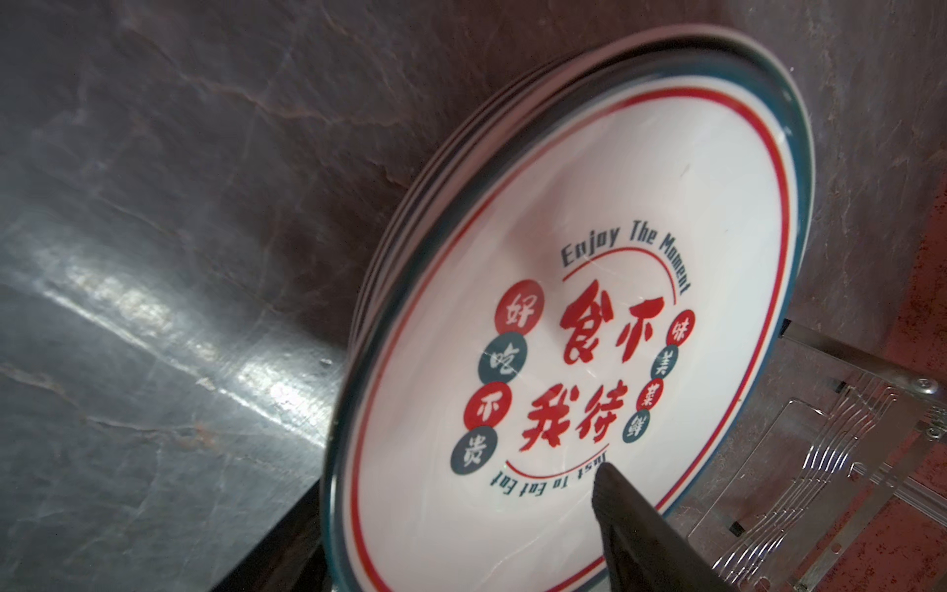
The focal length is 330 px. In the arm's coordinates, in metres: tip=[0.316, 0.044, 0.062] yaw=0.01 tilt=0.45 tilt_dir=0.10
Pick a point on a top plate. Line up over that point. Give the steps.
Top plate: at (590, 333)
Going straight down, the gripper lands at: (458, 458)
Offset right in the picture ≈ 0.061 m
Offset up in the picture ≈ 0.019 m
Picture right, in the arm's axes = (cos(yaw), sin(yaw)) = (cos(0.01), sin(0.01)) = (1.000, 0.010)
Picture up, in the arm's axes = (-sin(yaw), cos(yaw)) = (-0.010, 1.000)
Move = offset right × picture right + offset up × picture up = 0.061 × (1.000, 0.010) + 0.019 × (-0.010, 1.000) = (0.061, 0.020) m
New position = tip + move = (0.316, 0.044) + (0.061, 0.020) = (0.377, 0.064) m
Distance to move = √(0.061² + 0.020²) = 0.064 m
Lined up to begin with (within 0.02 m)? 0.064 ≥ 0.02, so no
